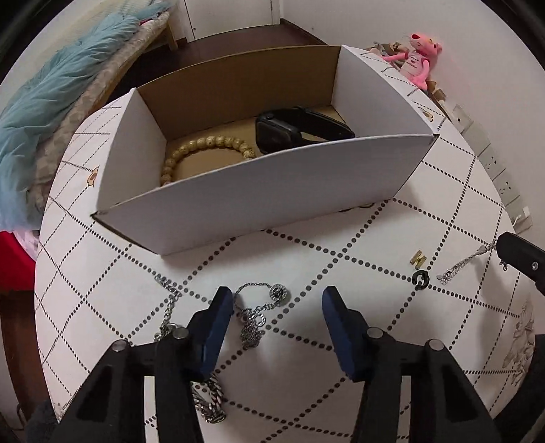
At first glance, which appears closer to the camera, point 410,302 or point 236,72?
point 410,302

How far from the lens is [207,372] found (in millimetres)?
63

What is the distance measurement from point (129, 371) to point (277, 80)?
0.691 ft

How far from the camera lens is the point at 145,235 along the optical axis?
0.107 metres

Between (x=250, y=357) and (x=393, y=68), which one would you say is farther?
(x=393, y=68)

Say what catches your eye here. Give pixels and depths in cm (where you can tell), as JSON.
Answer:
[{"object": "cardboard box", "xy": [261, 185], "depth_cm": 9.6}, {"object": "silver necklace", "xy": [255, 312]}]

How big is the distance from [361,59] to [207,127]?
144 mm

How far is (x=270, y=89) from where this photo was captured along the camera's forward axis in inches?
6.48

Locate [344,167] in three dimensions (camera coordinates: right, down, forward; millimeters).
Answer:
(34, -26, 98)

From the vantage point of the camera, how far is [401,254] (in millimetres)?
130

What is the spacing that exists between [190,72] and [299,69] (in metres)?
0.089

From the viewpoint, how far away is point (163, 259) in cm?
13.8

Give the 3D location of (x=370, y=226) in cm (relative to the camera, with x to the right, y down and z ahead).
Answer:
(6.7, 0.3, 14.0)

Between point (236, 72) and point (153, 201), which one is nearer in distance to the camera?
point (153, 201)

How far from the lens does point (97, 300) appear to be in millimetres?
126

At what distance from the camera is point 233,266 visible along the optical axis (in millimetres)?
134

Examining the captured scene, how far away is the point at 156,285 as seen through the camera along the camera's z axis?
131 millimetres

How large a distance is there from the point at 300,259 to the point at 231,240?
0.153 feet
